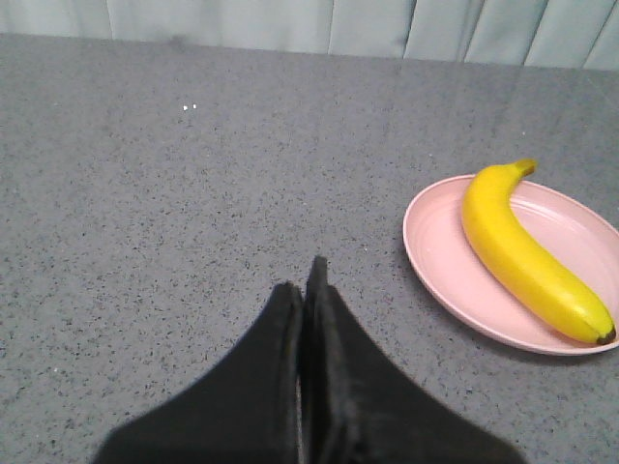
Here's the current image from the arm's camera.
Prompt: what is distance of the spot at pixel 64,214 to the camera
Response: 0.437m

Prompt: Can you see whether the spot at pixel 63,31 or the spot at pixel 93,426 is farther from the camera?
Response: The spot at pixel 63,31

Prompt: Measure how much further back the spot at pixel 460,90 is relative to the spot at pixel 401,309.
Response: 0.290m

